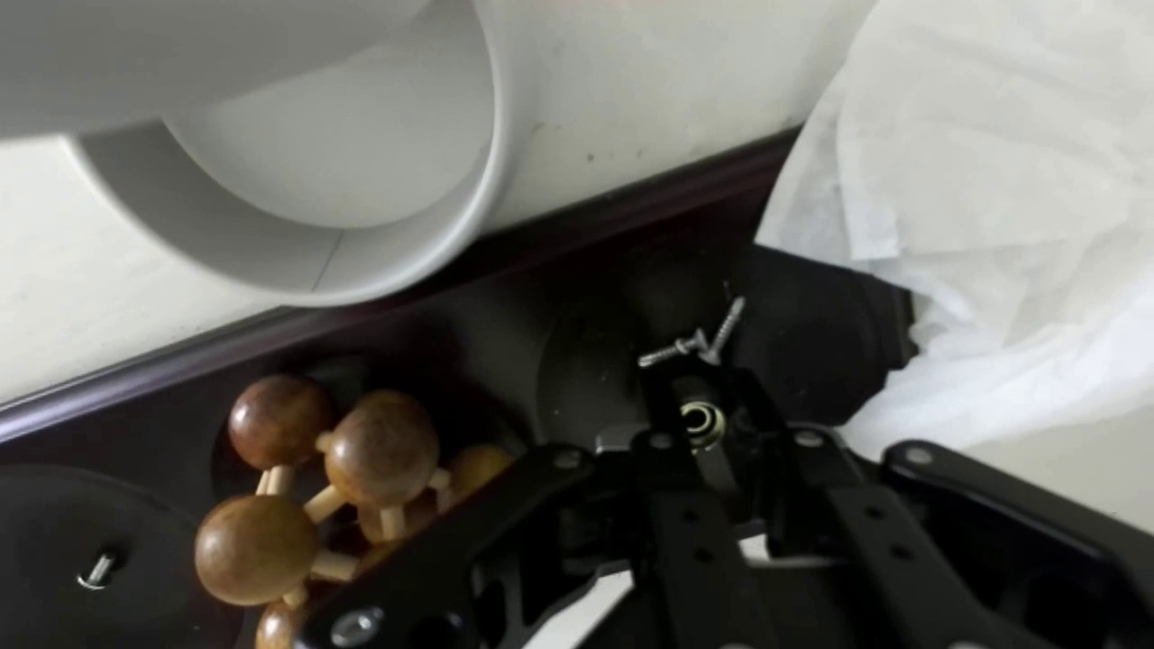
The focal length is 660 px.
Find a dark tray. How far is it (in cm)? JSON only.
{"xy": [492, 351], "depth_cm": 16.9}
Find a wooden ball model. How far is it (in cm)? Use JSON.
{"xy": [383, 449], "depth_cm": 13.9}
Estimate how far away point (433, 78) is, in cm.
14.7
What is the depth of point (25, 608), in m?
0.20
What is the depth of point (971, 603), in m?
0.08
